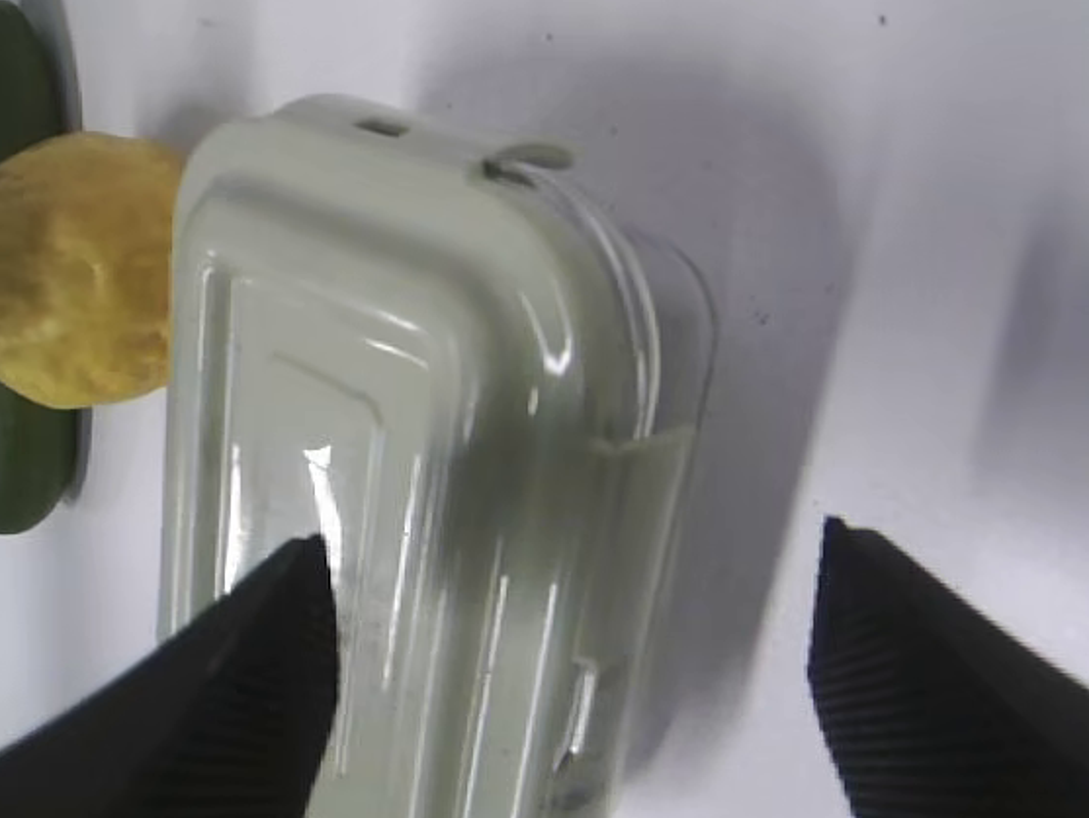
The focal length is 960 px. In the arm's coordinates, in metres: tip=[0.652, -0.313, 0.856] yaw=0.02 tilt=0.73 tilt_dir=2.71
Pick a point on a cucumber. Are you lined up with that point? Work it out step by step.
Cucumber: pixel (18, 447)
Where the gripper would land if it went straight down: (800, 499)
Gap right in the image ≈ -0.272 m
Gap up in the image ≈ -0.019 m (measured in the arm's xy plane; from this camera angle, the point appears above the landing spot)
Image right, in the arm's axes = (cos(yaw), sin(yaw)) = (cos(0.02), sin(0.02)) = (1.000, 0.020)
Image up, in the arm's axes = (-sin(yaw), cos(yaw)) = (-0.020, 1.000)
Move = gap right * image right + gap up * image up = -0.272 * (1.000, 0.020) + (-0.019) * (-0.020, 1.000) = (-0.272, -0.024) m
New position = tip + move = (0.652, -0.313) + (-0.272, -0.024) = (0.380, -0.337) m
Length of the move = sqrt((-0.272)^2 + (-0.024)^2) = 0.273 m
Lined up (within 0.02 m)? 0.273 >= 0.02, so no
